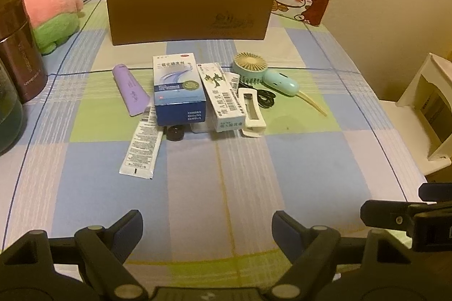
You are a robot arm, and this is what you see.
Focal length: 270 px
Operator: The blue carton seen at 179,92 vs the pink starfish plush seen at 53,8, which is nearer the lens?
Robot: the blue carton
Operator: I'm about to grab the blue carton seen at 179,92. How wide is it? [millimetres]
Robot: ~65 millimetres
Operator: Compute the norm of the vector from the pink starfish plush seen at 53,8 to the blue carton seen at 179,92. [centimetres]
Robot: ~36.8 centimetres
